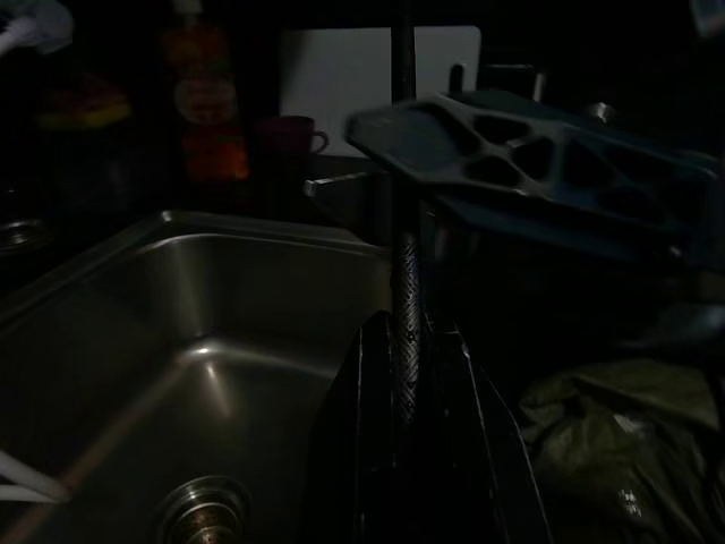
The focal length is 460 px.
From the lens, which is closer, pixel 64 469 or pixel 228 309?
pixel 64 469

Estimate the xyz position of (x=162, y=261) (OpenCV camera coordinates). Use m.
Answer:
(-0.242, -0.007, 0.539)

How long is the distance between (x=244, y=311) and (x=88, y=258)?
0.603 feet

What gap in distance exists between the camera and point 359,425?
0.235 ft

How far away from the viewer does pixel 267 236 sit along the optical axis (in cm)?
55.6

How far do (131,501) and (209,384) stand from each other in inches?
6.10

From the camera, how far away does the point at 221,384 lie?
0.565 m

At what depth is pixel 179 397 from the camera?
0.547m

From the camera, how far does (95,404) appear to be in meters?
0.472

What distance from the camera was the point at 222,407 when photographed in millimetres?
537

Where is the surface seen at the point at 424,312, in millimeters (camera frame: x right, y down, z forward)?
(11, 9, 93)

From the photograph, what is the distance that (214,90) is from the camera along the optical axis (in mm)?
587

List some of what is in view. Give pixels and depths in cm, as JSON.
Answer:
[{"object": "shaft", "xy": [407, 295], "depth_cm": 9.3}]

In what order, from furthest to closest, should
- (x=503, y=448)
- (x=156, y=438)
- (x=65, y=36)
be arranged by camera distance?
(x=156, y=438) → (x=65, y=36) → (x=503, y=448)

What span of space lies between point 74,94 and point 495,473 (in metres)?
0.608

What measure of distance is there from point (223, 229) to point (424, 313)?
518 millimetres

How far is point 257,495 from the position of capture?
0.445 meters

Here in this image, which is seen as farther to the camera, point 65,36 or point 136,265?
point 136,265
